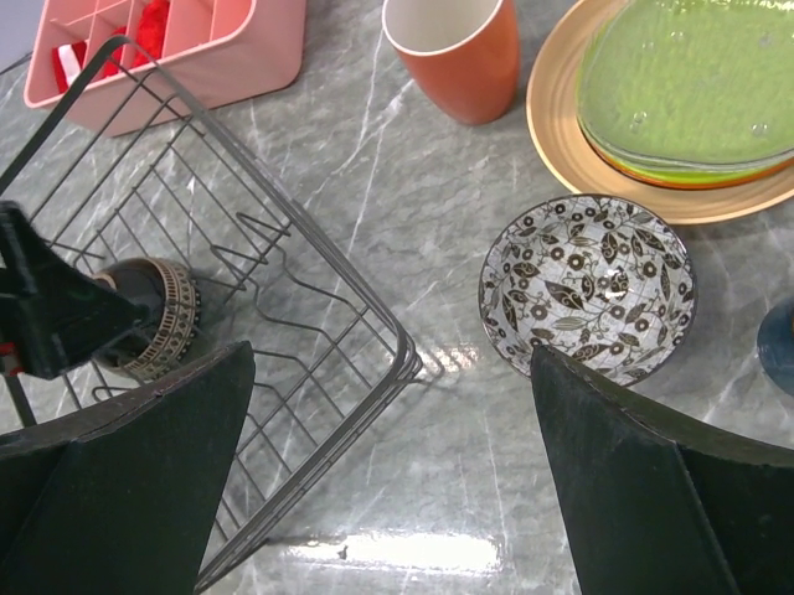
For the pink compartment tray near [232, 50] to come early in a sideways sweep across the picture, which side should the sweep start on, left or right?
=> left
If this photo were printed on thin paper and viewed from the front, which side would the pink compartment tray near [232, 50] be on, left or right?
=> left
